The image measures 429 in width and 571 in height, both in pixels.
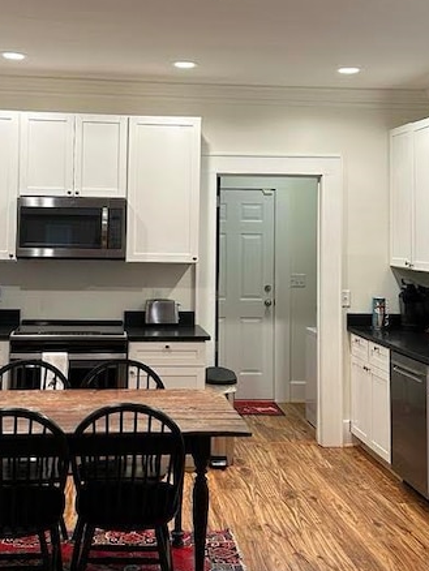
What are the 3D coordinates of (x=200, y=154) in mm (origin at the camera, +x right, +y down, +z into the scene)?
(-105, -958, 5463)

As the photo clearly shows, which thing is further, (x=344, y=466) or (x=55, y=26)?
(x=344, y=466)

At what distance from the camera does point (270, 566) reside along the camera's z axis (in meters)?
3.86

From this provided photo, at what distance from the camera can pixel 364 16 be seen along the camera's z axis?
379cm

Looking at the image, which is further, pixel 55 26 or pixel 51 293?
pixel 51 293

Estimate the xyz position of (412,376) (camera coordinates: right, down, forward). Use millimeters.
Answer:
(1196, 537, 4726)

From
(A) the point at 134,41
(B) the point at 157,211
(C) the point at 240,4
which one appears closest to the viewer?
(C) the point at 240,4

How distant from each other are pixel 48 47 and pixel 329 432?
353 cm

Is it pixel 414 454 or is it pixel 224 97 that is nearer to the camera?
pixel 414 454

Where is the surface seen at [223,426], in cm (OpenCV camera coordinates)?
(4, 58, 322)

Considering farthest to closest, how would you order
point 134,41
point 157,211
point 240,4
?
1. point 157,211
2. point 134,41
3. point 240,4

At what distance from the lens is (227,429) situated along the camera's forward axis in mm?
3198

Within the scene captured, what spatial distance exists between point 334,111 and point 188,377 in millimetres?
2341

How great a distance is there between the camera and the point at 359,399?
5808mm

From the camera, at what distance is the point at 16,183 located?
517cm

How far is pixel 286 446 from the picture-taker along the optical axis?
19.6 ft

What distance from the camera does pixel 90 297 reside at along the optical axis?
18.5ft

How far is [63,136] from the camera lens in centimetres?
519

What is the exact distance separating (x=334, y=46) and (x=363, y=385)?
8.26 ft

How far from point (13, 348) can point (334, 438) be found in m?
2.55

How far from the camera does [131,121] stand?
5264 mm

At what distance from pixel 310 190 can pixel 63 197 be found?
9.43ft

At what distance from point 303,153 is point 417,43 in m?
1.60
